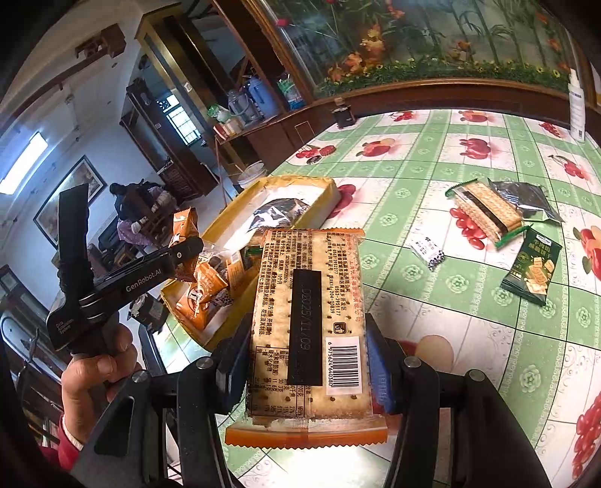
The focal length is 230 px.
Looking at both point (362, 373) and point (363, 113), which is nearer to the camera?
point (362, 373)

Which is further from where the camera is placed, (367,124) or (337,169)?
(367,124)

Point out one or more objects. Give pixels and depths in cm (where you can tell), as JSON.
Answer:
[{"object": "clear cracker pack", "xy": [486, 214]}, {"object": "tray", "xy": [331, 187], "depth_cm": 32.2}, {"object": "seed packet", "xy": [184, 225], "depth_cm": 21.9}, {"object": "dark green biscuit bag", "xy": [531, 268]}]

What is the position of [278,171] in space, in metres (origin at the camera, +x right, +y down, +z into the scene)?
(-0.068, -0.208, 0.521)

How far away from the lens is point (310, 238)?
136mm

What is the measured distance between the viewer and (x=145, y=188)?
257.7 centimetres

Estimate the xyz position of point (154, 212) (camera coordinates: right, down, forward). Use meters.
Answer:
(-2.103, -0.639, 2.653)

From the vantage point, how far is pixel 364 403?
0.081 metres

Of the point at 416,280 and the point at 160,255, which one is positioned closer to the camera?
the point at 160,255

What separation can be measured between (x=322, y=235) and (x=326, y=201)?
0.645 ft

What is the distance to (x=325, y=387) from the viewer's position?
8.7cm

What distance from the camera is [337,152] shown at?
482 mm

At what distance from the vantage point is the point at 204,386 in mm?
62

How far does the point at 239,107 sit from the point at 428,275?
182.8 cm

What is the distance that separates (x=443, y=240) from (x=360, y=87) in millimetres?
1297

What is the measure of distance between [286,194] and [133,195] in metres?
3.036

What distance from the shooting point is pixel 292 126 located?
1400mm

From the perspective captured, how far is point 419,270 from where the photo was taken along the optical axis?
0.697ft
